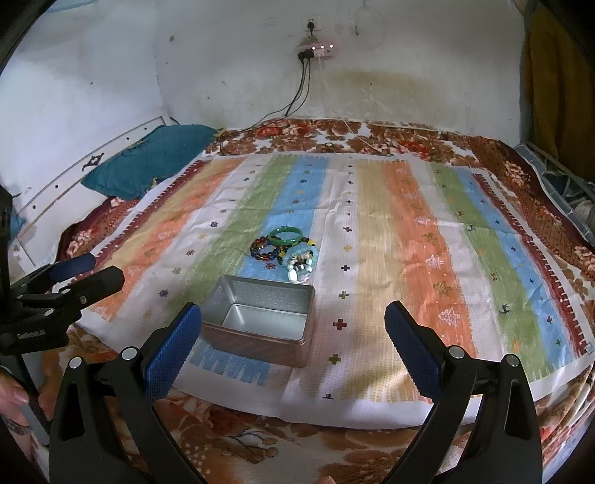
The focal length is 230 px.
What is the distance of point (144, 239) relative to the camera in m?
0.522

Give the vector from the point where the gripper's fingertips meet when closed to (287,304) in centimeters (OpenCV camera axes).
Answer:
(-1.5, 5.4, 20.4)

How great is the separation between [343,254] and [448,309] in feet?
0.735

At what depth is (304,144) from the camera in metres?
0.924

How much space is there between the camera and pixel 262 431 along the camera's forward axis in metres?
0.181

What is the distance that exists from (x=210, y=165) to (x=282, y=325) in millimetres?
799

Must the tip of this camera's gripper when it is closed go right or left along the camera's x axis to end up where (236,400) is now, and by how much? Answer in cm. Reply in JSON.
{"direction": "left", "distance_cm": 7.5}

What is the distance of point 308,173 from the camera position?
0.718m

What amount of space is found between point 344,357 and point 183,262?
36.4 centimetres

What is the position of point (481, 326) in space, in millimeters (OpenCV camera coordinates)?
(307, 138, 270)

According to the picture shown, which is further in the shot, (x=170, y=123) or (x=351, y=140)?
(x=170, y=123)

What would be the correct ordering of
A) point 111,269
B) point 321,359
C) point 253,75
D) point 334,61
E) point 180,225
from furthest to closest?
point 253,75
point 334,61
point 180,225
point 321,359
point 111,269

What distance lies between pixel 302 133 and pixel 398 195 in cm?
62.9

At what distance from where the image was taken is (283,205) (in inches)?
23.21

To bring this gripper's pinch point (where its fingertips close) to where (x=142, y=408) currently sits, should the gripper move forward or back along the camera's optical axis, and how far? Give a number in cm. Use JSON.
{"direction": "back", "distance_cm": 8.8}

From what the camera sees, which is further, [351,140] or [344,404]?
[351,140]

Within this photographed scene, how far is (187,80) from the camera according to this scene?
965mm

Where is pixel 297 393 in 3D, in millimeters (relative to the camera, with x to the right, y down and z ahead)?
(1, 180, 232)

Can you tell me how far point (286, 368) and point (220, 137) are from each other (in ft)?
3.735

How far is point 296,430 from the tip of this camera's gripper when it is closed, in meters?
0.169

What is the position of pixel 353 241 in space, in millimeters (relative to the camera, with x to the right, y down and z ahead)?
(113, -4, 453)

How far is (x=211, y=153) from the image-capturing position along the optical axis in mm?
982

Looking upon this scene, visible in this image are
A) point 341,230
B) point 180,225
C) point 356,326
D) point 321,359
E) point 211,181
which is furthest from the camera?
point 211,181

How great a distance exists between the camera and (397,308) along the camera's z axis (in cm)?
10.1

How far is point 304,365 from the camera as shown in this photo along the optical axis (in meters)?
0.266

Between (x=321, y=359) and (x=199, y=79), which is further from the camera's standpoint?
(x=199, y=79)

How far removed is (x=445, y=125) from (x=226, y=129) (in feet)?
3.823
